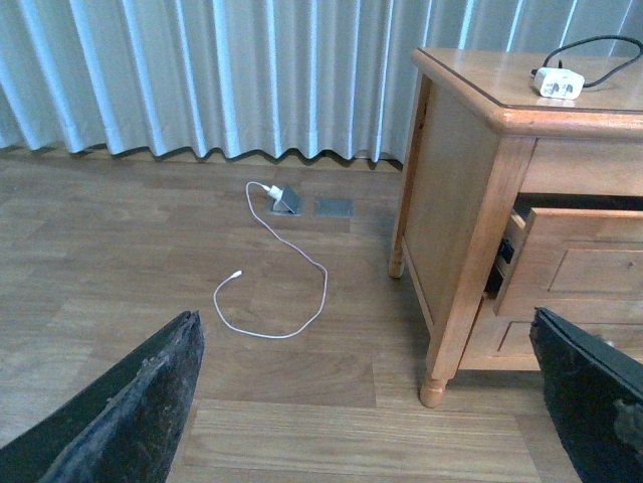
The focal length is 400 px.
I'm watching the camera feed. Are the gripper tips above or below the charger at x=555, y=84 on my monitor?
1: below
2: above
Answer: 1: below
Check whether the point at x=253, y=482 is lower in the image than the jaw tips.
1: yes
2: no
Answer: 1: yes
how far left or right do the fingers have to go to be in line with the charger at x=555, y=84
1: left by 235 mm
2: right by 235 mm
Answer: 2: right by 235 mm
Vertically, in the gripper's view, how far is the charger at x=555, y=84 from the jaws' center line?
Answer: up by 10 mm
